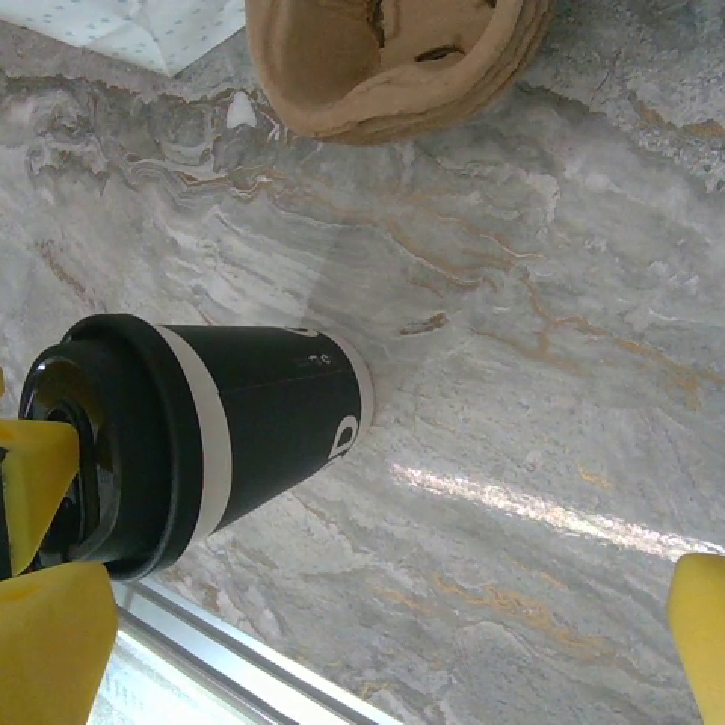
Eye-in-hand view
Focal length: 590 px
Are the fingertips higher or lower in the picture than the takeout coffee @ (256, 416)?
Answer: lower
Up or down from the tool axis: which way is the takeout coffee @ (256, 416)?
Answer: down
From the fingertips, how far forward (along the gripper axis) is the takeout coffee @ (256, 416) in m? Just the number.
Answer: 0.101
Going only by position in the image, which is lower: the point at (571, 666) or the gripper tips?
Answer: the point at (571, 666)
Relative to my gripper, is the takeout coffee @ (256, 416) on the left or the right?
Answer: left
